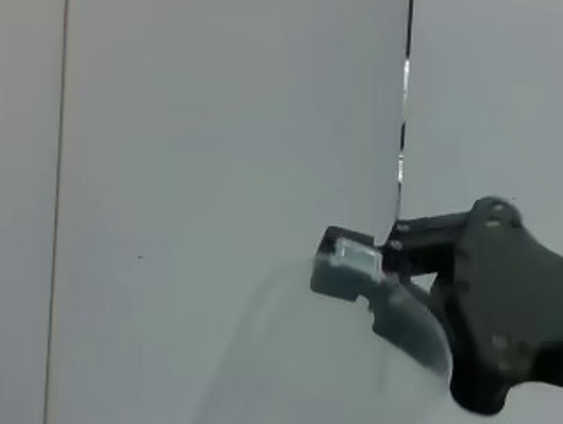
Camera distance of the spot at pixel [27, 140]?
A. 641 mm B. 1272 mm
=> A. 641 mm
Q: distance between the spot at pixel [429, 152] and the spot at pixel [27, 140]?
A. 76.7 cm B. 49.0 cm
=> B. 49.0 cm
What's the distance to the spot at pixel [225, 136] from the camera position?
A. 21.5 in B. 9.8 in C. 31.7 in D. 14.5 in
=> C. 31.7 in
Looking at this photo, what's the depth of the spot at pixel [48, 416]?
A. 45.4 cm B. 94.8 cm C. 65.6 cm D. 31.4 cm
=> C. 65.6 cm
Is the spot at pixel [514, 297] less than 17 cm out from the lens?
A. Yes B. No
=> B. No
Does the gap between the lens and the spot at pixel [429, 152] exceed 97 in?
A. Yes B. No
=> B. No
